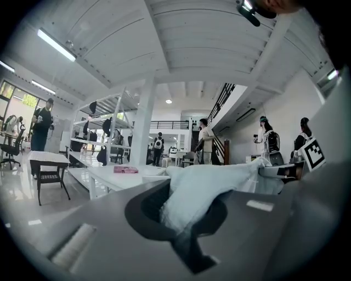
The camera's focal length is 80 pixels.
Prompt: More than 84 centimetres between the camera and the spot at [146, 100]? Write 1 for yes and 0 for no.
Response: 1

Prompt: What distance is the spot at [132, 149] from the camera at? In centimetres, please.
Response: 137 centimetres

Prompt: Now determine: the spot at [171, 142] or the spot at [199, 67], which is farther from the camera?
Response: the spot at [171, 142]

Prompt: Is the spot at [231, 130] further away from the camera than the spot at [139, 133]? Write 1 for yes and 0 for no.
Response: 1

